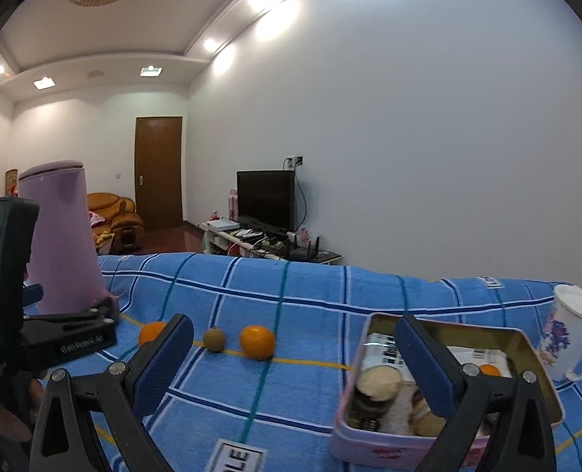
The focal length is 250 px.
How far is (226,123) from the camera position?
105.12 inches

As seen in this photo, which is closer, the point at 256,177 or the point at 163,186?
the point at 256,177

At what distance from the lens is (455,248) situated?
3.359 ft

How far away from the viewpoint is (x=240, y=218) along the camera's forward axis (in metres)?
2.290

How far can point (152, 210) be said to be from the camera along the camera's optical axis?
12.683 ft

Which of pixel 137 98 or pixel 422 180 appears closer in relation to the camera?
pixel 422 180

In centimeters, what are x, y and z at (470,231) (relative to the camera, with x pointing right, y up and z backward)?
(87.1, 3.1, -95.4)

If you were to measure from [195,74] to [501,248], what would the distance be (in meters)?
4.653

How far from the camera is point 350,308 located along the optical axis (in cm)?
28.1

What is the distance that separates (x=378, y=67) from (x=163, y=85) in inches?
160.94

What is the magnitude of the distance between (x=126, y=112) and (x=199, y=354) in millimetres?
4648

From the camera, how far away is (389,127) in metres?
1.209

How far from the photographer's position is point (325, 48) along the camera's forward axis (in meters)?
1.416

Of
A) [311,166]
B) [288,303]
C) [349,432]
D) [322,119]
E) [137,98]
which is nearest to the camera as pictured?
[349,432]

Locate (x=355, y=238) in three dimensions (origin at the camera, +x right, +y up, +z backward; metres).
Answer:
(0.408, -0.016, -1.519)

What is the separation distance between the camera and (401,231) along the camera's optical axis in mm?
1261

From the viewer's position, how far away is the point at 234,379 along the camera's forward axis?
20.3cm

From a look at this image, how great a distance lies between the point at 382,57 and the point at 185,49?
3.115 m

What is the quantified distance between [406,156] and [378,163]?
0.592 feet

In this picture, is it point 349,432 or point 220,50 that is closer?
point 349,432

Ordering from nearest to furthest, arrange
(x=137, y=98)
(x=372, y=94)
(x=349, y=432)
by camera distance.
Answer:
(x=349, y=432) < (x=372, y=94) < (x=137, y=98)

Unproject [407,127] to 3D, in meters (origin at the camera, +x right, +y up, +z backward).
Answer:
(0.632, 0.600, -1.129)

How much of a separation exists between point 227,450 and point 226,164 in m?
2.917
